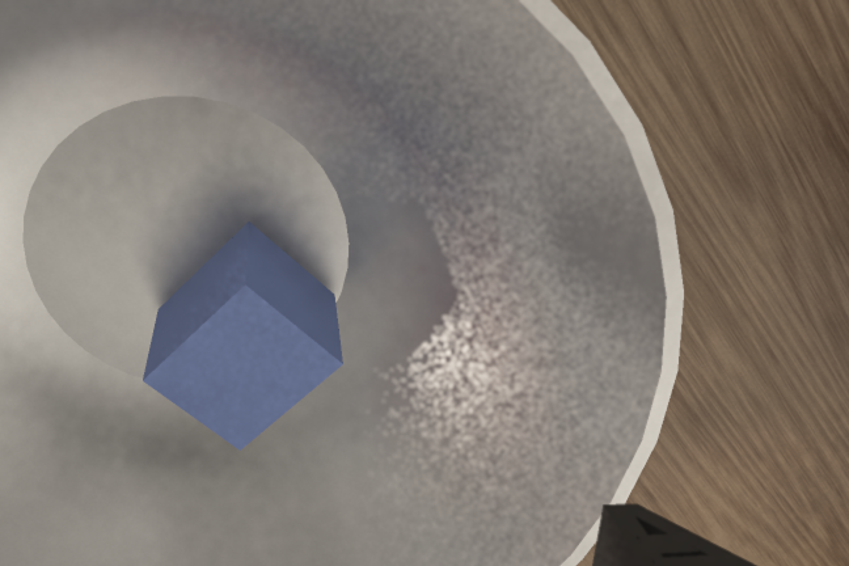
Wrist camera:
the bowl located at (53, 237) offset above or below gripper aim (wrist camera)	Up by 0.007 m
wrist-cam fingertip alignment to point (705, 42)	Right by 0.102 m; up by 0.052 m
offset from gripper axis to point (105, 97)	Left by 0.032 m; up by 0.042 m
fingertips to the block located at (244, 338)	0.068 m
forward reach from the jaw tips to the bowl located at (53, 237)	0.099 m
